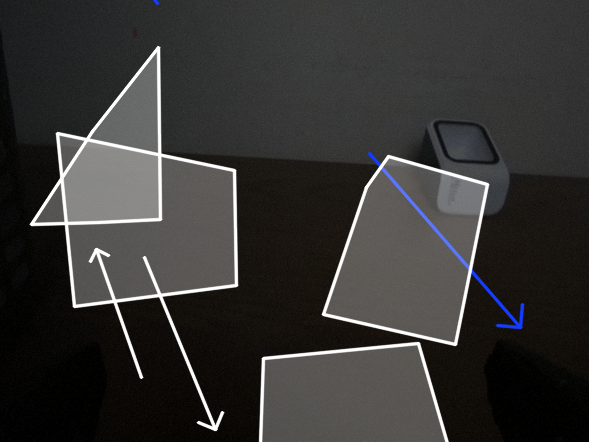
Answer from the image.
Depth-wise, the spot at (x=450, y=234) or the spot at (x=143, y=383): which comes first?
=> Going with the spot at (x=143, y=383).
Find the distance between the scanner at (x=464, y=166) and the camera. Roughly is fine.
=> It's roughly 0.48 m from the lens.
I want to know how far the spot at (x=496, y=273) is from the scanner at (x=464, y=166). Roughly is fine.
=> Somewhere around 0.14 m.
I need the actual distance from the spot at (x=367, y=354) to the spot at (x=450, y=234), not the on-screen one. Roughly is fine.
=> Roughly 0.22 m.
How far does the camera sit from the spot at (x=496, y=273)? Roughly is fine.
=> It's roughly 0.41 m from the lens.
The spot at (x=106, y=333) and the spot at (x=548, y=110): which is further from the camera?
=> It's the spot at (x=548, y=110).
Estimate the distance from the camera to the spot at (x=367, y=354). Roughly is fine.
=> I'd estimate 0.31 m.
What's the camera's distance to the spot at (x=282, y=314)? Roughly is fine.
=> Looks like 0.34 m.
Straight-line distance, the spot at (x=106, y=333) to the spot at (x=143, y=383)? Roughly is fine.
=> My estimate is 0.06 m.
